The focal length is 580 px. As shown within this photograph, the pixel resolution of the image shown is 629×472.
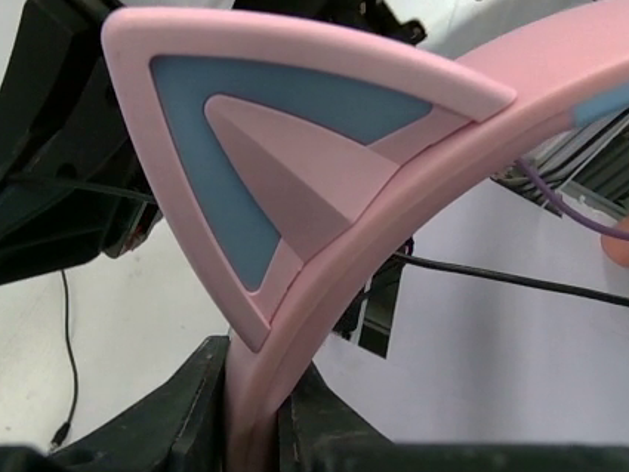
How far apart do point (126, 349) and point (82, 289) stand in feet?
0.228

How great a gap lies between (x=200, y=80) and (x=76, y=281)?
479mm

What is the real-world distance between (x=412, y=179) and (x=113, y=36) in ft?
0.143

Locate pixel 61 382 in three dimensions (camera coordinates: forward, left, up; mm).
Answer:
(455, 208, -120)

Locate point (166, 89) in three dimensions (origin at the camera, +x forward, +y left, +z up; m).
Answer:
(0.078, 0.020, 0.019)

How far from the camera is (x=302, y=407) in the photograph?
9.4 cm

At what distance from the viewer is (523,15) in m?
0.365

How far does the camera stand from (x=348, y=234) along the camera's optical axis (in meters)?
0.087

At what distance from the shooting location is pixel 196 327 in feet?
1.757

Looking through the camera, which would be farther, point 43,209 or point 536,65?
point 43,209

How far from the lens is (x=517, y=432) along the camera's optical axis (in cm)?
63.3

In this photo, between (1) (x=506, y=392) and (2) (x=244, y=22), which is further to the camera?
(1) (x=506, y=392)

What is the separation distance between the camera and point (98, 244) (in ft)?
0.833

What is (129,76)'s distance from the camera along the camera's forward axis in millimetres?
76

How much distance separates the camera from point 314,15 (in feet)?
0.848

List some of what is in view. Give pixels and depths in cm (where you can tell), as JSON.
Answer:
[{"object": "pink band", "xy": [255, 429]}, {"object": "cat ear", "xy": [287, 132], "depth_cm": 8.2}]

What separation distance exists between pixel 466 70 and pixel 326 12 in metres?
0.205

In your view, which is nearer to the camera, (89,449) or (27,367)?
(89,449)
